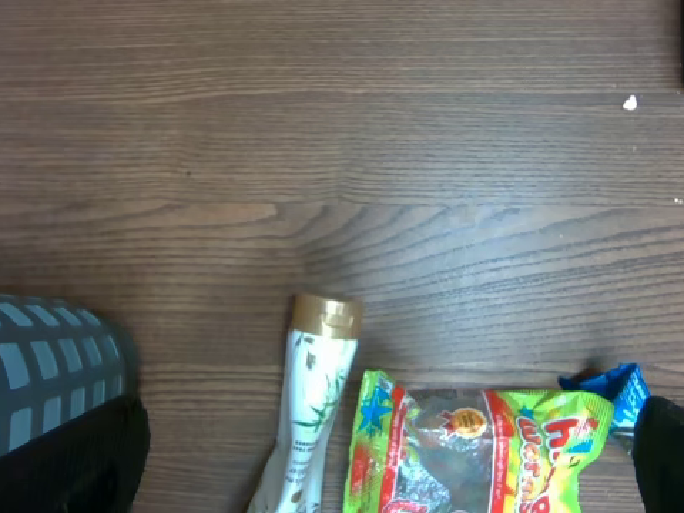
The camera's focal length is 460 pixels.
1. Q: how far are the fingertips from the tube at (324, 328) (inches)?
8 inches
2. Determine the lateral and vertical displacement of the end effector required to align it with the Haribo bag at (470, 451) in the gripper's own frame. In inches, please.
Right by 2 inches, down by 7 inches
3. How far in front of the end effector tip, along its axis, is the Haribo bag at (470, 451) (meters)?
0.15 meters
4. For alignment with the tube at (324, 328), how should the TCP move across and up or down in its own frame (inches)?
Left by 2 inches, down by 4 inches
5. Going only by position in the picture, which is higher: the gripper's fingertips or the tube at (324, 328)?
The tube at (324, 328)
